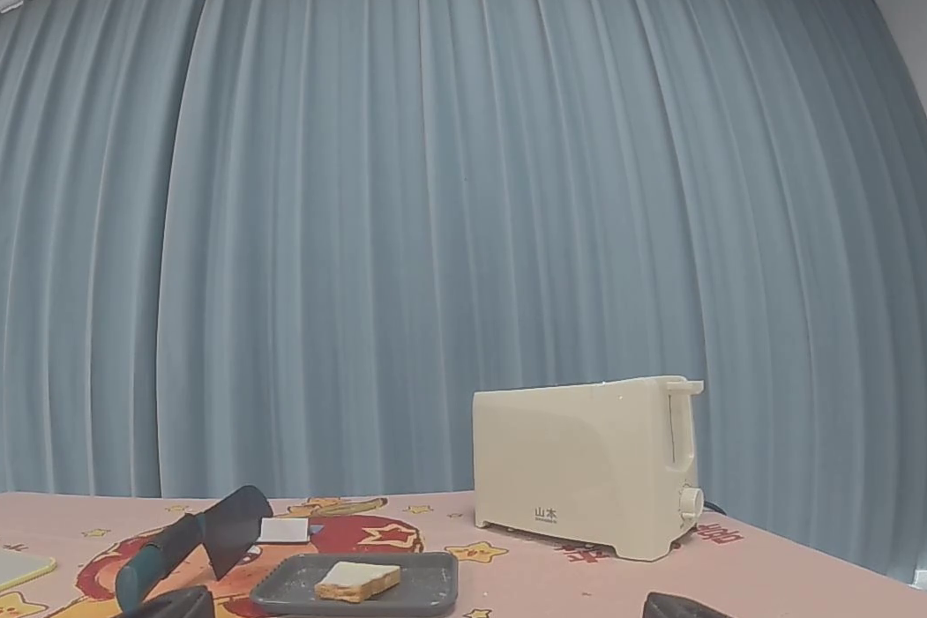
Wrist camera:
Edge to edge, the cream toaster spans 0.148 m.
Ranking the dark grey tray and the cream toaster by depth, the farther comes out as the cream toaster.
